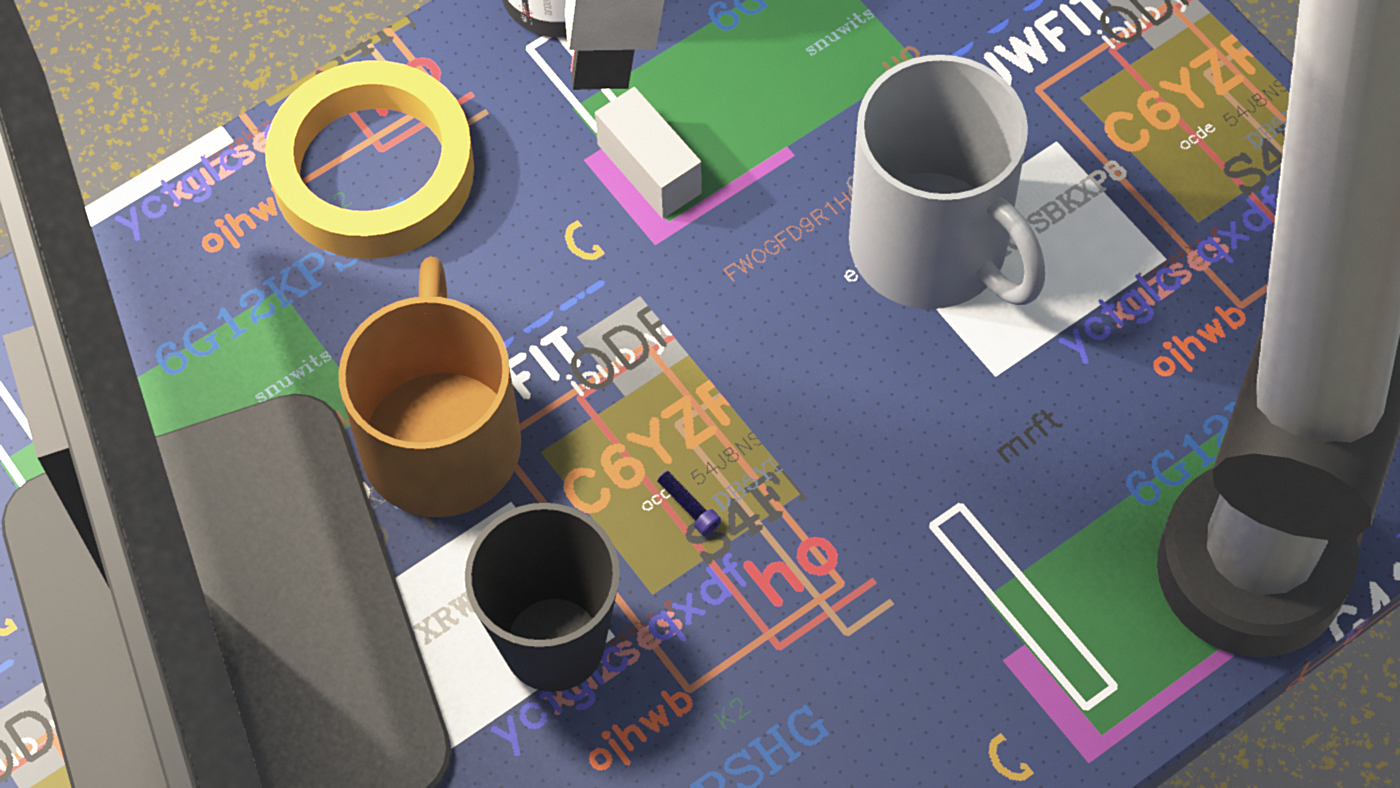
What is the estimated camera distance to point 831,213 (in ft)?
4.499

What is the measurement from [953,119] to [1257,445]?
0.294 metres

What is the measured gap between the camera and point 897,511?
1.297 m

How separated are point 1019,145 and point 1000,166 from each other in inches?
2.67

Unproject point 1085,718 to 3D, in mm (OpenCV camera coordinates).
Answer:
(179, 151, 1249)

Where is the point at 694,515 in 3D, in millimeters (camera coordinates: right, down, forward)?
(-3, 58, 1289)

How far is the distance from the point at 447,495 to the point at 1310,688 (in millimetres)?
840

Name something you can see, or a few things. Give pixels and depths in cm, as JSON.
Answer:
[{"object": "cup", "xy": [545, 592], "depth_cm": 126.9}]

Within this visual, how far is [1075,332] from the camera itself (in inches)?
52.72

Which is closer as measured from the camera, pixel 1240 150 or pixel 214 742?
pixel 214 742

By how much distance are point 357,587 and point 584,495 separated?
11.8 cm

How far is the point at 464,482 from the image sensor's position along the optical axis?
127.1 centimetres

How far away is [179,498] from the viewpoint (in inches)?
50.94

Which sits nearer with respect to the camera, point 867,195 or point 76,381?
point 76,381

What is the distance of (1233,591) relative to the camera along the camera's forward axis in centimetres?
123.9

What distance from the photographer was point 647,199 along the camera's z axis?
1374 millimetres

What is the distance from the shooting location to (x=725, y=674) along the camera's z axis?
4.137ft

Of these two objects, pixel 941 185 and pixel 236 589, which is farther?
pixel 941 185
